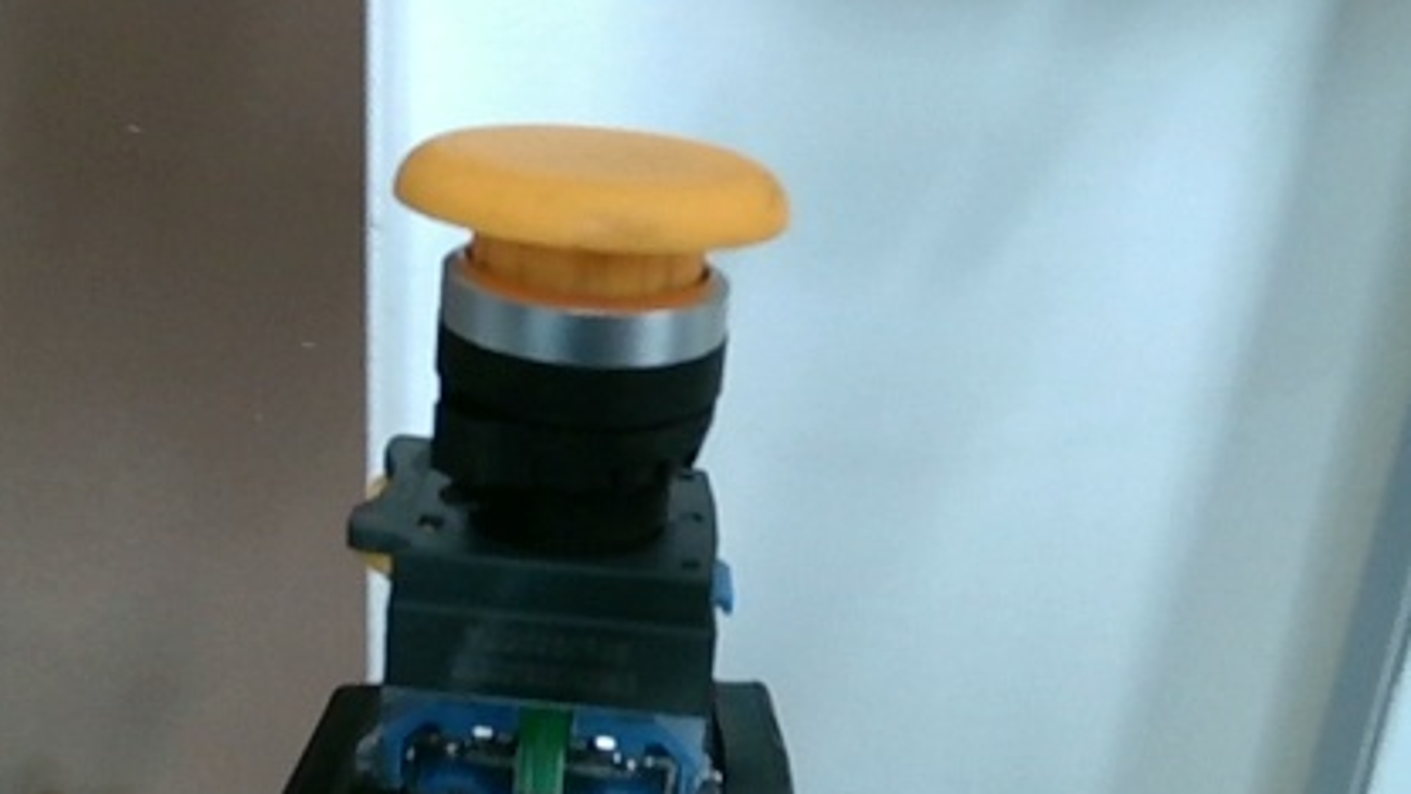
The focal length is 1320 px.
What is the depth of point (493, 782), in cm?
13.3
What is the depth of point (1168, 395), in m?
0.240
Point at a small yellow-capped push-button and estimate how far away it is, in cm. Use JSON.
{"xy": [585, 215], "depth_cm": 12.4}
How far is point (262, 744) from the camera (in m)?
0.529
